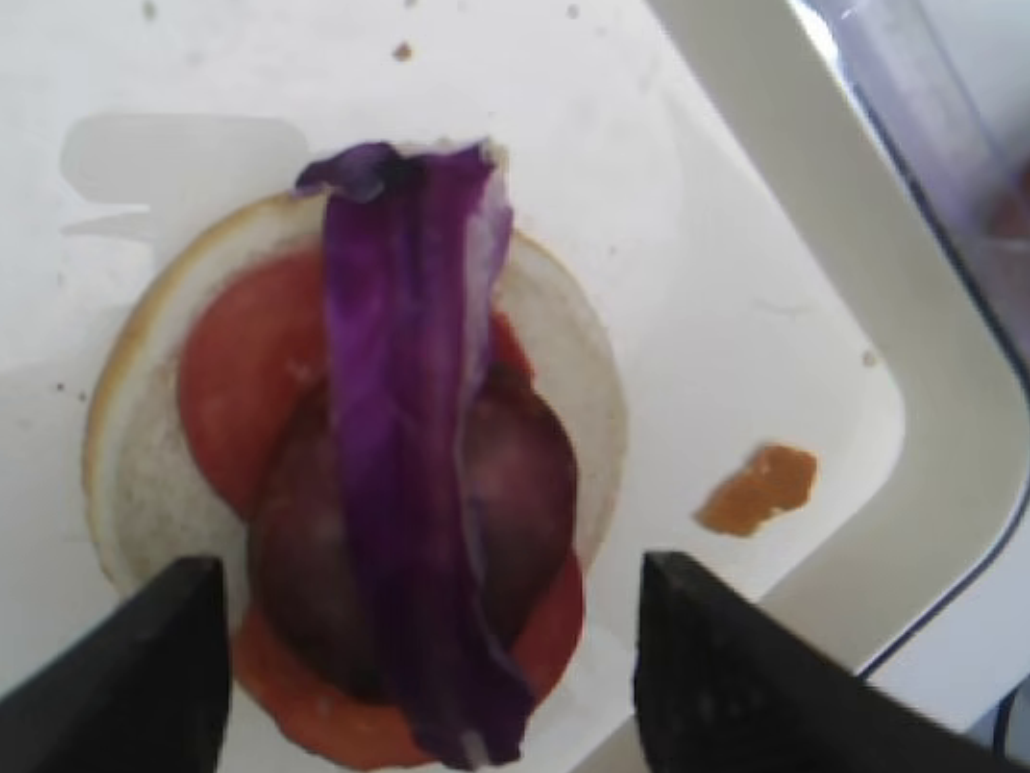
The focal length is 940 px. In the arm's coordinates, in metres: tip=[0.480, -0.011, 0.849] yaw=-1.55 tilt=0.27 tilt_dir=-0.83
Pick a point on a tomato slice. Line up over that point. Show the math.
Tomato slice: pixel (360, 737)
Where the gripper would land: (422, 597)
Error right in the image ≈ -0.005 m
Error up in the image ≈ -0.038 m
Image right, in the arm's axes = (cos(yaw), sin(yaw)) = (cos(-1.55), sin(-1.55)) = (0.021, -1.000)
Image up, in the arm's axes = (-sin(yaw), cos(yaw)) = (1.000, 0.021)
Move = error right × image right + error up × image up = -0.005 × (0.021, -1.000) + (-0.038) × (1.000, 0.021) = (-0.038, 0.004) m
Target = tip + move = (0.480, -0.011) + (-0.038, 0.004) = (0.442, -0.007) m
Length of the move = √((-0.038)² + 0.004²) = 0.038 m
Lined up before the move (within 0.02 m)? 0.038 ≥ 0.02, so no
